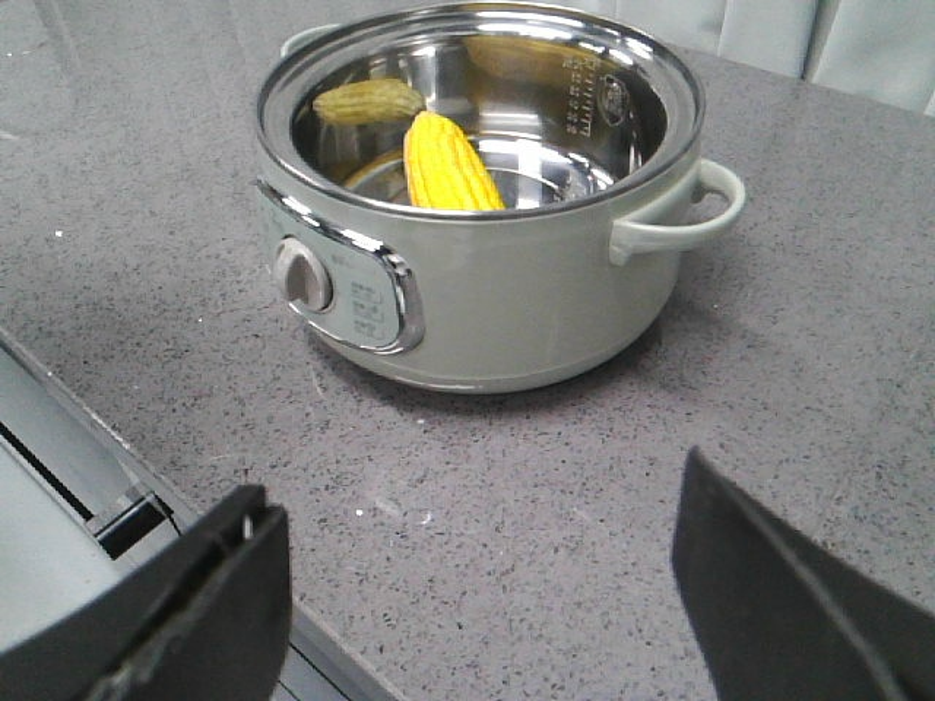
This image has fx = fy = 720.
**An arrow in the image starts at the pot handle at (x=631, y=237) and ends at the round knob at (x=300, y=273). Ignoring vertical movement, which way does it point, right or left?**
left

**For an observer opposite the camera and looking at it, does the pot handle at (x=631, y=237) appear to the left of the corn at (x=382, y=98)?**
yes

